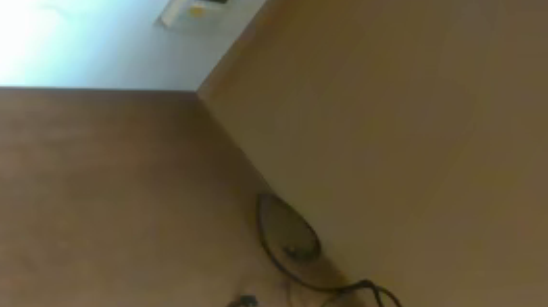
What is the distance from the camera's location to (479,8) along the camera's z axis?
962 mm

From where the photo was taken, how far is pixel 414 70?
101.0 centimetres

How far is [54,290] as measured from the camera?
0.614 m

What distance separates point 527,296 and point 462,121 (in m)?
0.264

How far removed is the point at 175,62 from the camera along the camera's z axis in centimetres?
105.9

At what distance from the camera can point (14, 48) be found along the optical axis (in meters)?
0.761

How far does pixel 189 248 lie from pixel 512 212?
459 millimetres

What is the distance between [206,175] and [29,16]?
379 millimetres

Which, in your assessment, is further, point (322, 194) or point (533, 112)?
point (322, 194)

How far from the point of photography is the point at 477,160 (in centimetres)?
97.1

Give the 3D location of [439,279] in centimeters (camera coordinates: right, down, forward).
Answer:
(24.7, 19.5, 100.4)

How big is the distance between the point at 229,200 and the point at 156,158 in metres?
0.139

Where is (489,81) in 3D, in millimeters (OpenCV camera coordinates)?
(293, -97, 960)

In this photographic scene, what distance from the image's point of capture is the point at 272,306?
2.852 feet

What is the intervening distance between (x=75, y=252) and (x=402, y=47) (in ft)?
1.956

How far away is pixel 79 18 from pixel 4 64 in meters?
0.115

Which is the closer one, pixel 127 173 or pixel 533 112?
pixel 127 173

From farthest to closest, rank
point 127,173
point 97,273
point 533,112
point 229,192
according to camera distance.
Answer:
1. point 229,192
2. point 533,112
3. point 127,173
4. point 97,273

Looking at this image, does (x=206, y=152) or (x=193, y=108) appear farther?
(x=193, y=108)

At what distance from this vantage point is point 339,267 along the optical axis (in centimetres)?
108.3

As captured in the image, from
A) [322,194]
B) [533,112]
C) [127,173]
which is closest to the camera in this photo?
[127,173]

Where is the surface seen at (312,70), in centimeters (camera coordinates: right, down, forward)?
(5.8, -13.7, 109.0)

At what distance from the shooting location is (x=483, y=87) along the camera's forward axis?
0.965 meters
